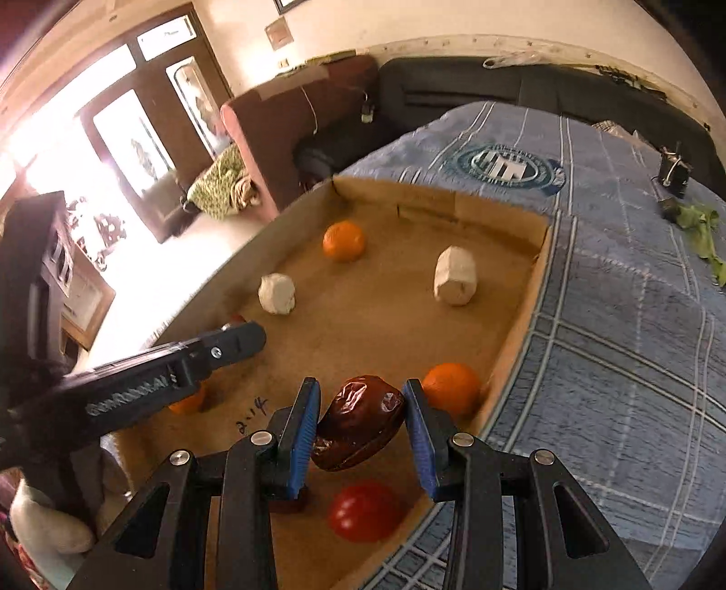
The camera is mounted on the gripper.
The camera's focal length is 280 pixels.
Query: I'd like the distance from the camera to the wrinkled brown date at column 361, row 423. Measure in centimeters. Number only.
Result: 10.4
Query: What's the depth of the spot at pixel column 245, row 200 in this frame (centimeters)? Number only.
Result: 154.3
Query: Is the red round fruit at column 365, row 511 nearer than 6 cm to the camera or not? Yes or no?
Result: no
Query: Range to the spot at pixel column 353, row 144 (centimeters)? Number only.
Result: 117.7
Query: The spot at pixel column 470, row 405 and the spot at pixel column 550, row 128: which is further from the camera?
Result: spot at pixel column 550, row 128
Query: Compared with the spot at pixel column 265, row 307, is the spot at pixel column 308, row 542 farther from the camera? Yes or no?
Result: no
Query: Depth to the spot at pixel column 374, row 280, please. Measure in centimeters. Number only.
Result: 19.8
